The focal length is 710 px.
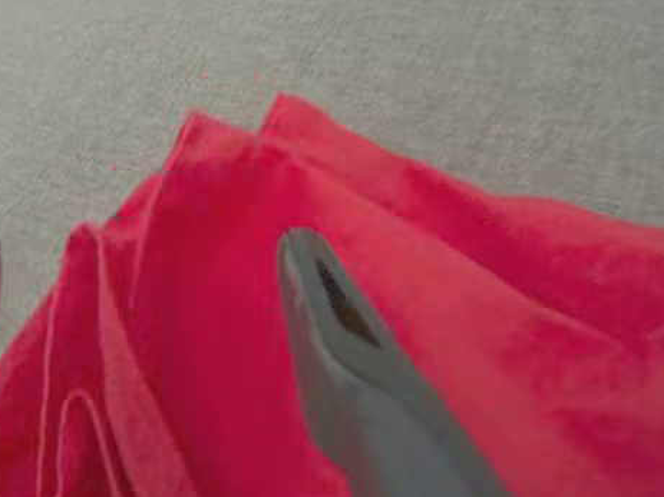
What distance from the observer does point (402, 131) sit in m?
0.21

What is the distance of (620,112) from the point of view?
0.613 ft

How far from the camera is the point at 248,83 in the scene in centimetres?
24.2

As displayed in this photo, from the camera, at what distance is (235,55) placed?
10.03 inches

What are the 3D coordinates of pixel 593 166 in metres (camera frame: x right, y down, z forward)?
(0.059, -0.019, 0.181)

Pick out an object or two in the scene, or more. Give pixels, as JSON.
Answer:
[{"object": "red garment", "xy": [535, 354]}]

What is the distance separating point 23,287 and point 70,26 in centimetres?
15.7

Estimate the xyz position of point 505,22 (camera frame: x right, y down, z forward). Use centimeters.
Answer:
(4.8, -6.5, 21.6)

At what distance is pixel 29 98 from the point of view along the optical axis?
30.2cm

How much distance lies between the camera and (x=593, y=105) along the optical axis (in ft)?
0.63

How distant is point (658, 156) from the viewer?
17.7cm

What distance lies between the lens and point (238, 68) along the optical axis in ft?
0.82
